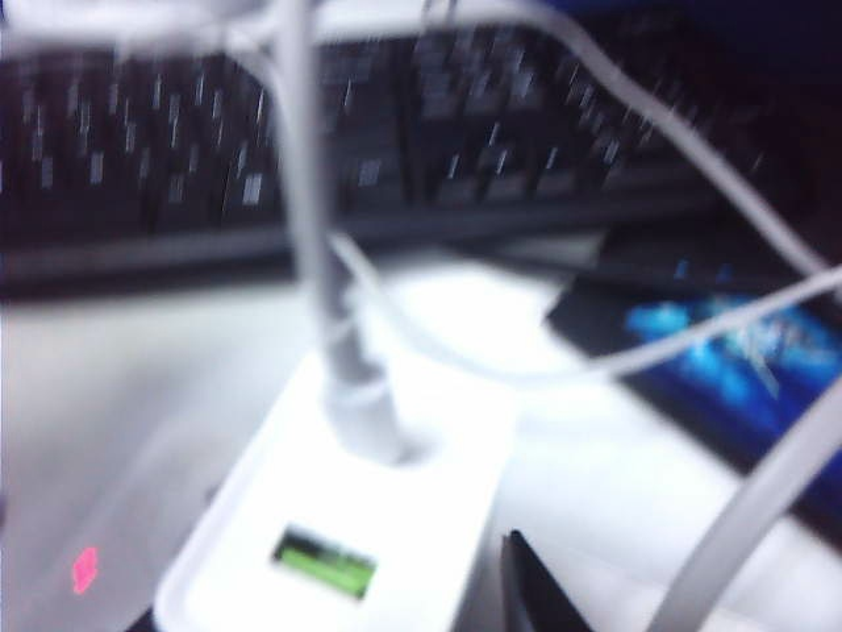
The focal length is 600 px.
Input: Is the black keyboard at pixel (466,132) left or right of the robot hand?
Output: Right, no doubt.
Input: Identify whether the end effector should move up or down in the wrist image to point at the black keyboard at pixel (466,132).
Output: The answer is up.
Input: Estimate depth: the black keyboard at pixel (466,132). (Unit: cm)
Output: 24.4cm, roughly.
